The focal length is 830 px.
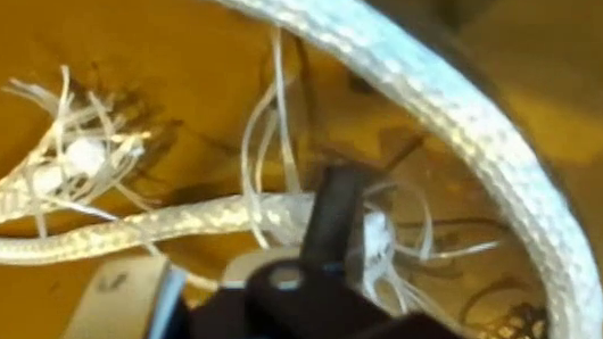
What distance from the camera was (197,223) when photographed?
205 mm

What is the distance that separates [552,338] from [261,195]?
7.9cm

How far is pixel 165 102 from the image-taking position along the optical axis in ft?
0.641

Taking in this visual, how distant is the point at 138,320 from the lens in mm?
112

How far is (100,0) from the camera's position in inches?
7.44

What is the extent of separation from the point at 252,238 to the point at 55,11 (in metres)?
0.067

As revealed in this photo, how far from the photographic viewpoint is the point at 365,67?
173 millimetres

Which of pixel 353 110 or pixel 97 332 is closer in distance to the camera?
pixel 97 332

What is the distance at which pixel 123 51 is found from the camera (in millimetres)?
193

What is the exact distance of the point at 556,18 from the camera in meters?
0.172

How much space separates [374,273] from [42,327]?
0.284 ft

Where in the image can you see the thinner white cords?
(193,217)

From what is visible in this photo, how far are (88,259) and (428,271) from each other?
0.083m

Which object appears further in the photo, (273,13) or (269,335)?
(273,13)

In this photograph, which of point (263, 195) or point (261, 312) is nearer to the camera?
point (261, 312)

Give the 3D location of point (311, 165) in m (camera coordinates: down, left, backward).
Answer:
(-0.001, -0.003, -0.196)

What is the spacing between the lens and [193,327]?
0.118 meters

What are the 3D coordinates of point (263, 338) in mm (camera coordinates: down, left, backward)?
(22, 5, -114)
